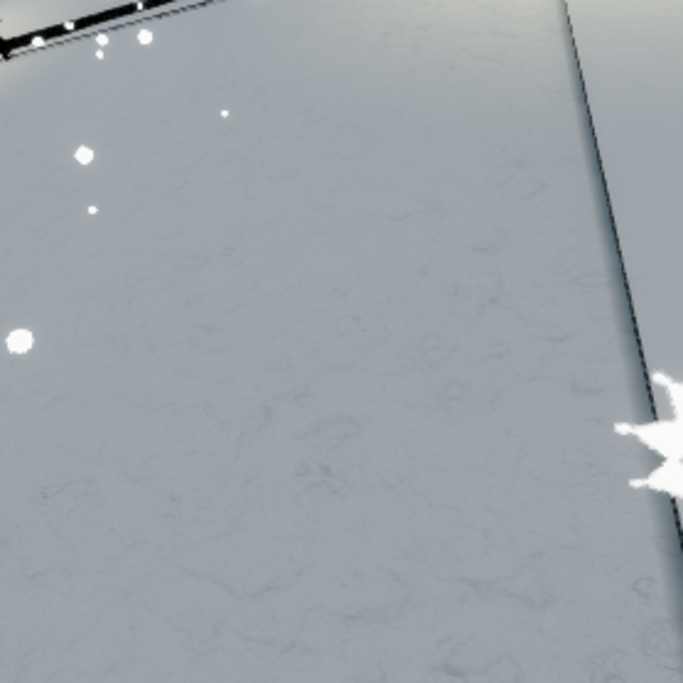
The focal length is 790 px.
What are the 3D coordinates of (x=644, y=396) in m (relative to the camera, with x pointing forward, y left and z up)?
(4.06, -1.45, -0.27)

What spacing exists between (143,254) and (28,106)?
652 centimetres

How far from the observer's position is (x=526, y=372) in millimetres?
4375

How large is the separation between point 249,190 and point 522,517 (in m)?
4.44

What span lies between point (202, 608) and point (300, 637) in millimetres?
525

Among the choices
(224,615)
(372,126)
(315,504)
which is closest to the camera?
(224,615)

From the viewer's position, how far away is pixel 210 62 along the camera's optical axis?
10813mm

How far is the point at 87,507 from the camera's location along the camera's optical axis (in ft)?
14.1

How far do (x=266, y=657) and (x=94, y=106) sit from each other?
30.2ft

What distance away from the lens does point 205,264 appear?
6.24 m

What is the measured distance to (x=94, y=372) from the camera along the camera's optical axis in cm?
537

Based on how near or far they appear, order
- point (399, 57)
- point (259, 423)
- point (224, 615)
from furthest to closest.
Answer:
1. point (399, 57)
2. point (259, 423)
3. point (224, 615)

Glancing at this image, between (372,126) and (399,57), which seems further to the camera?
(399,57)

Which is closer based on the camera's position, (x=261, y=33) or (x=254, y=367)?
(x=254, y=367)

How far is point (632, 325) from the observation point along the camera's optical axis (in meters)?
4.49

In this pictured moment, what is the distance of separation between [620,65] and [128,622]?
5.88 metres

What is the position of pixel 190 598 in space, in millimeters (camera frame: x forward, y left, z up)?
(3665, 732, -1221)

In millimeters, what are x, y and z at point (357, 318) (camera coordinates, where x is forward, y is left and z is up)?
(5138, -75, 149)

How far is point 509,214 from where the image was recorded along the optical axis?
572cm

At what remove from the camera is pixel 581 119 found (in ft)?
21.7

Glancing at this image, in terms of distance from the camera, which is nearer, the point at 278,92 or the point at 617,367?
the point at 617,367

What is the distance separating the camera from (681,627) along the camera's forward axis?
3096 millimetres

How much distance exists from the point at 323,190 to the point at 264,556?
381cm
